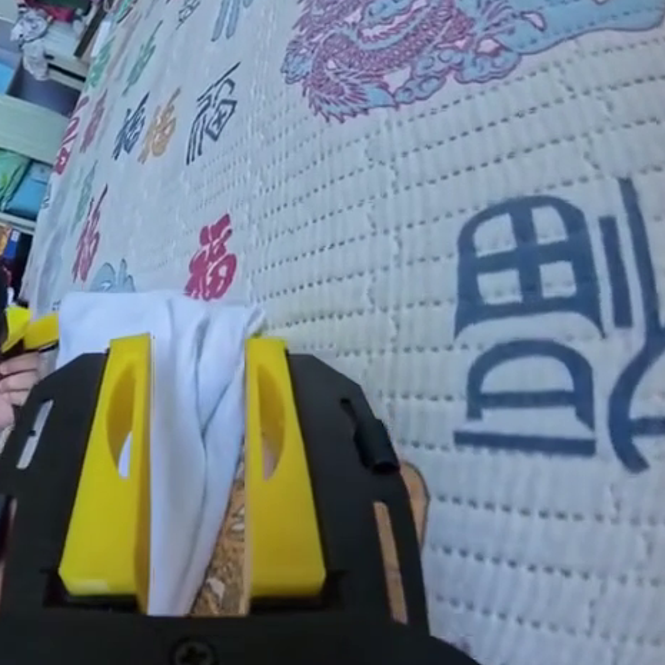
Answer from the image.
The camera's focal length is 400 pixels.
[request] nearer the camera? the surface at (0,103) or the surface at (223,286)
Use a full sentence.
[reply] Of the surface at (0,103) and the surface at (223,286), the shallower in depth is the surface at (223,286).
[request] nearer the camera? the surface at (504,230) or the surface at (106,537)
Use a full sentence.
[reply] Of the surface at (504,230) and the surface at (106,537), the shallower in depth is the surface at (106,537).
[request] nearer the camera? the surface at (243,271) or the surface at (266,528)
Use a full sentence.
[reply] Of the surface at (243,271) and the surface at (266,528), the shallower in depth is the surface at (266,528).
